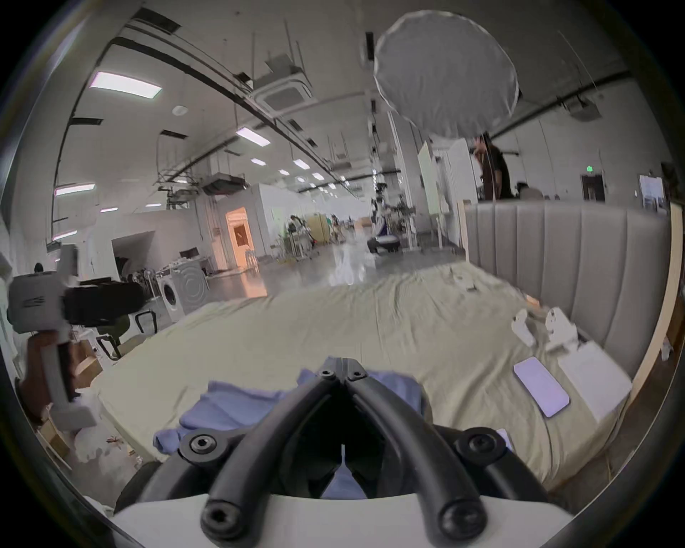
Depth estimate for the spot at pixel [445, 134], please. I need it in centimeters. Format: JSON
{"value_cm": 99.3}
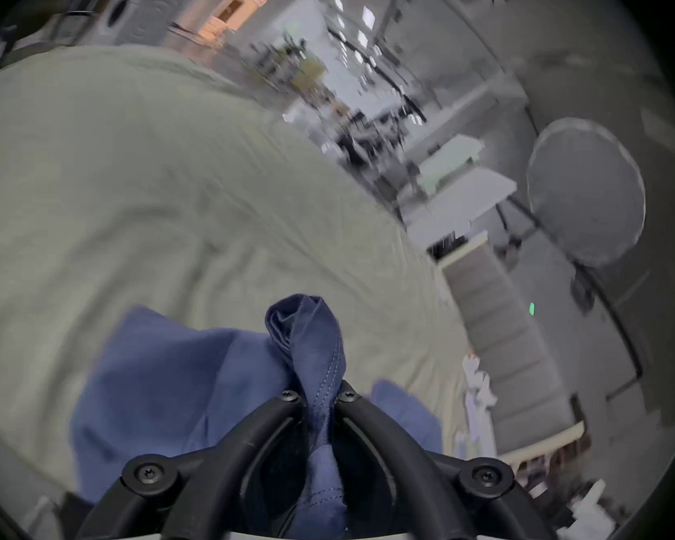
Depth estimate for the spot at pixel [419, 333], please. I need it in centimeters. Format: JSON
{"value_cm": 59.0}
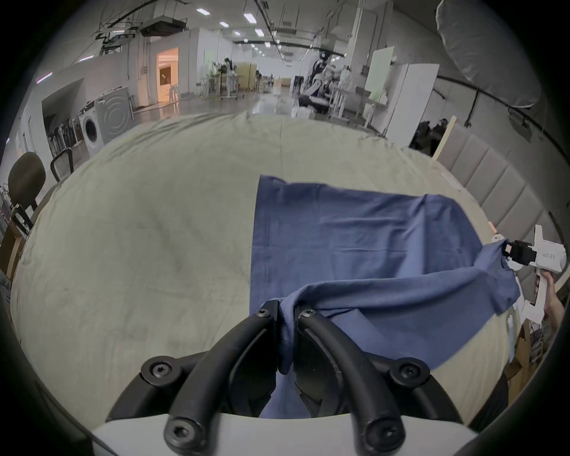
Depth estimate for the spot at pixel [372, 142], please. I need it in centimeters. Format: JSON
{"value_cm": 60.9}
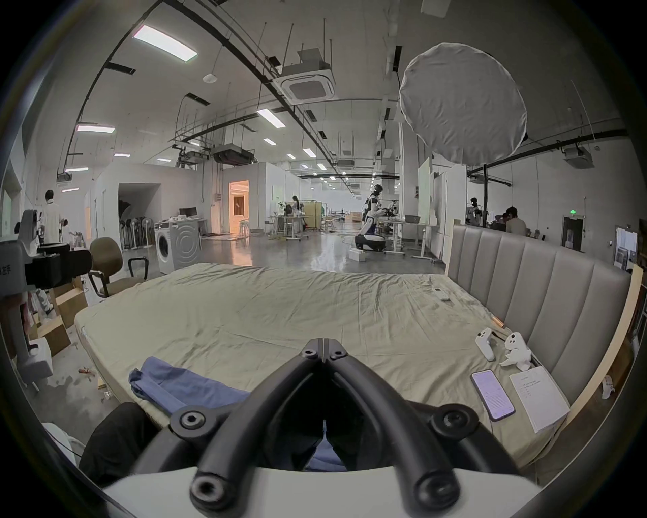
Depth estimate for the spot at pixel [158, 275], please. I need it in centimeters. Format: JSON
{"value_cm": 229.8}
